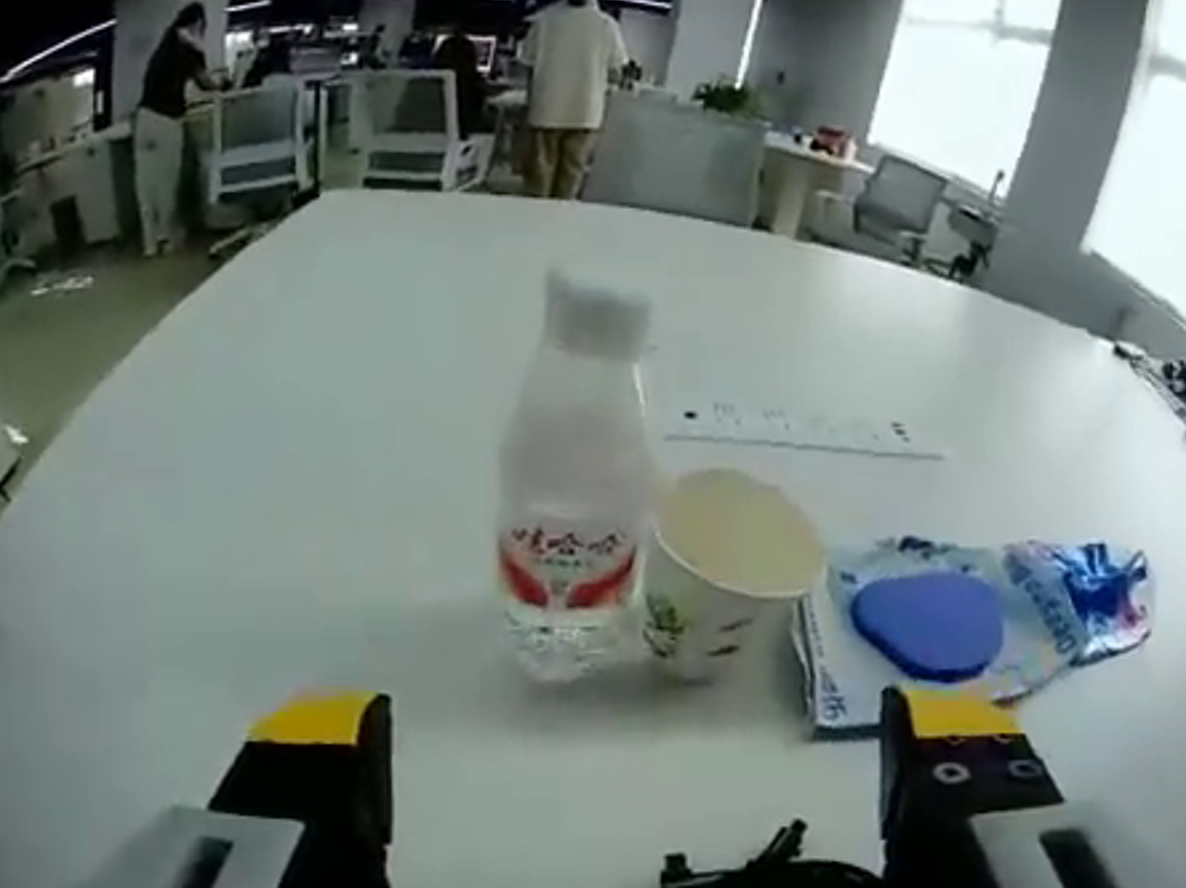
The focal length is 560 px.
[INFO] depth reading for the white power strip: 16.3 in
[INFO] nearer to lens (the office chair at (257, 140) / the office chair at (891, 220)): the office chair at (257, 140)
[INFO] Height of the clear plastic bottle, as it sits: 6.7 in
